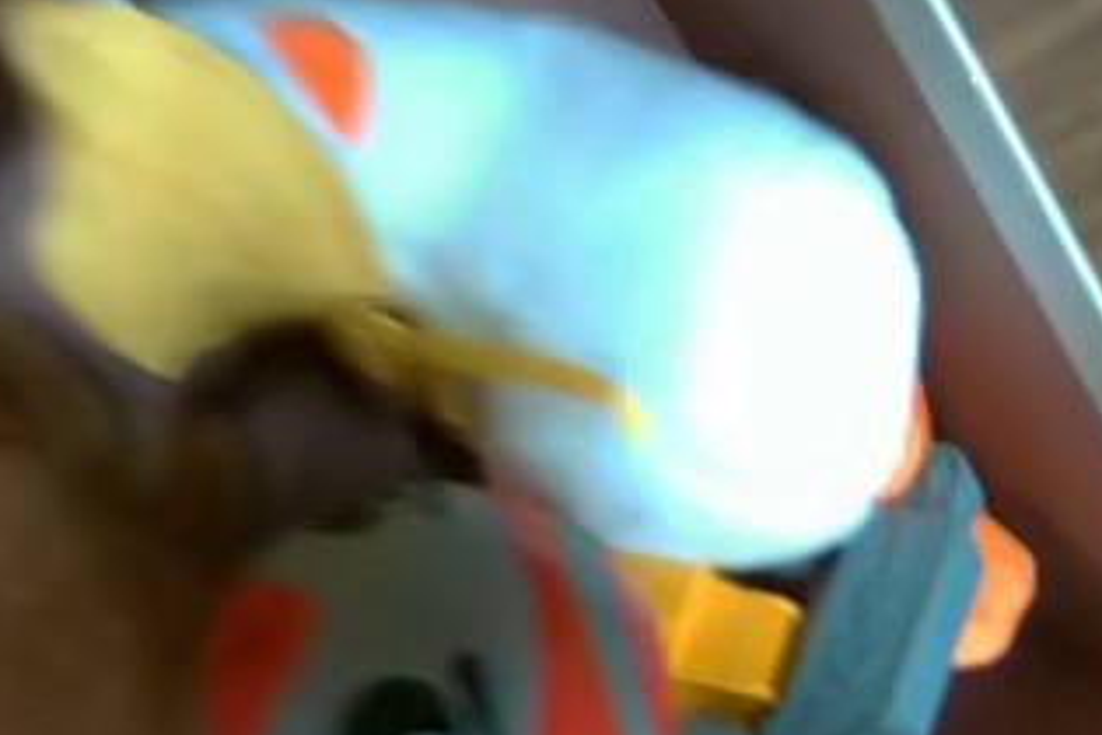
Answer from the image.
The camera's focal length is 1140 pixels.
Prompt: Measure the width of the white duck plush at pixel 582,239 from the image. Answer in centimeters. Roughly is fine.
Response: 6 centimeters, roughly.

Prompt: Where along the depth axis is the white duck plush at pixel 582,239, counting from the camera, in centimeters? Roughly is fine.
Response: That's 15 centimeters.

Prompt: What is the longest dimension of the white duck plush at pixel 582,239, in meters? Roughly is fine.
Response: Looks like 0.13 meters.

